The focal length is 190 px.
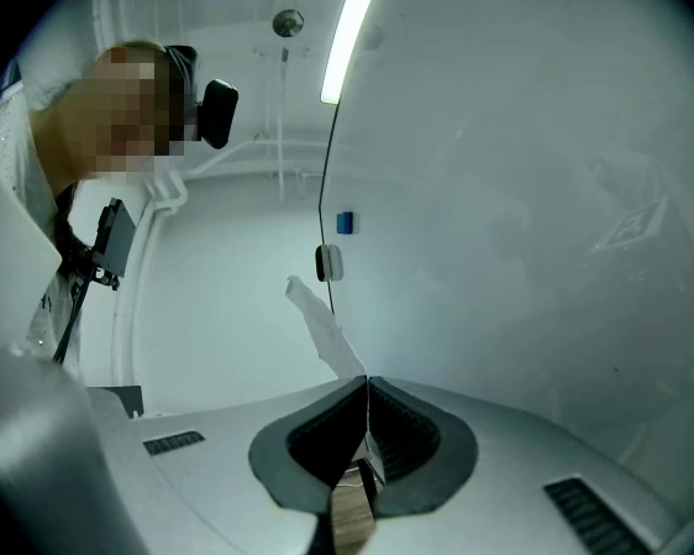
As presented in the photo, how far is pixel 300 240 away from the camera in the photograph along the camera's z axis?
6.835 feet

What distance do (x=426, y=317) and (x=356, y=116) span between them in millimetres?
352

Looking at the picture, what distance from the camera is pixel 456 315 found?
0.373 feet

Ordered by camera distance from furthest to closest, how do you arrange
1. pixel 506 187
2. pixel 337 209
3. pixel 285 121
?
pixel 285 121, pixel 337 209, pixel 506 187

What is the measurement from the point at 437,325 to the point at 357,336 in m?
0.24

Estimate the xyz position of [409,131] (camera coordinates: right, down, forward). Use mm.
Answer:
(55, -138, 143)

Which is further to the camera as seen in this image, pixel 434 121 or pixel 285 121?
pixel 285 121

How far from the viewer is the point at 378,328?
0.807 ft

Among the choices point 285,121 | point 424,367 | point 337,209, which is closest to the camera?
point 424,367

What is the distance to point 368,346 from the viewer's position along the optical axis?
0.962ft

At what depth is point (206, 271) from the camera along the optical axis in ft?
5.61

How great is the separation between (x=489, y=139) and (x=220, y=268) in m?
2.18

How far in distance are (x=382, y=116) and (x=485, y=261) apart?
22.0cm

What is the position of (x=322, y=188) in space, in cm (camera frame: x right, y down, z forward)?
(-9.6, -34.0, 68.0)

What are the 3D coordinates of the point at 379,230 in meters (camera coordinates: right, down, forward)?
(0.040, -0.058, 0.223)

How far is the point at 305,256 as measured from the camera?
2.03 meters

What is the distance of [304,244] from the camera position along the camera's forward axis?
81.77 inches

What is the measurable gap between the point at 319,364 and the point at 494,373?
5.889 feet

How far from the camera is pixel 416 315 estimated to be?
0.520ft

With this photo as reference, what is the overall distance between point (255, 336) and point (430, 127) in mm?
1890

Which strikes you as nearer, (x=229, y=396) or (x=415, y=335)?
(x=415, y=335)

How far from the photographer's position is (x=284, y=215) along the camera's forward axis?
2.15 metres

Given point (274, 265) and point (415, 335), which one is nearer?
point (415, 335)
